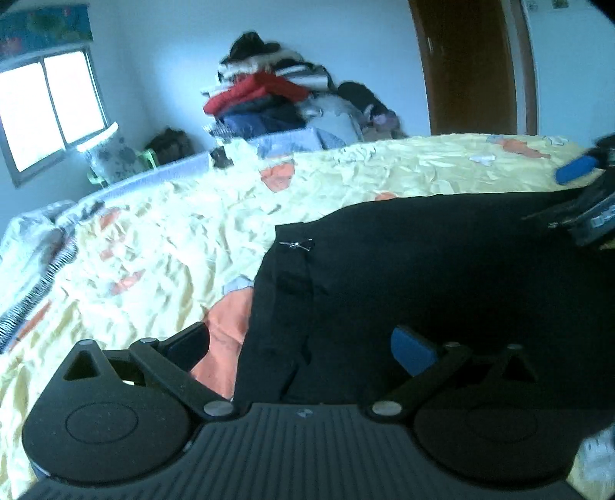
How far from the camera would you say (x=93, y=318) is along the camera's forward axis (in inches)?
12.99

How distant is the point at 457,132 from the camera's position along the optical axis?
201.8cm

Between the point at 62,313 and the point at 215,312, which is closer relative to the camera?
the point at 215,312

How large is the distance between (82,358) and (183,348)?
4.4cm

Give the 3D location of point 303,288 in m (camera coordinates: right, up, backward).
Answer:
(-0.001, -0.028, -0.270)

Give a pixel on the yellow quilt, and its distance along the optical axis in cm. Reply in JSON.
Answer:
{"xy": [162, 239], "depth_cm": 47.7}

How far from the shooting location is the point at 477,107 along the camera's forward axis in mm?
1844

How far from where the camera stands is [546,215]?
23.0cm

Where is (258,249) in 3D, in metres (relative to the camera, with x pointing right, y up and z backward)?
(-0.061, 0.012, -0.375)

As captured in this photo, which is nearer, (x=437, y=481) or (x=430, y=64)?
(x=437, y=481)

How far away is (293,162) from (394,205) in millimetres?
377

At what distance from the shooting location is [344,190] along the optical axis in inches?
18.17

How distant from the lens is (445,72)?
1.762 meters

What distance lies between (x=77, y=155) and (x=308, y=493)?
97.03 inches

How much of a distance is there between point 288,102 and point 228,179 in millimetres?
1298

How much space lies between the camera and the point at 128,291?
0.364 meters

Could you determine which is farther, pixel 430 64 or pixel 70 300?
pixel 430 64

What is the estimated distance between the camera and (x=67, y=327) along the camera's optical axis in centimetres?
32.2

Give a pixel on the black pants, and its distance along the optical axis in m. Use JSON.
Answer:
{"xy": [423, 277], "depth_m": 0.237}
